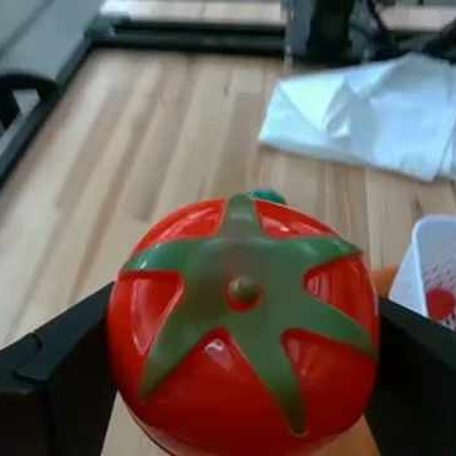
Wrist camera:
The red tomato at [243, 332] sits 3.8 cm from the gripper's fingertips.
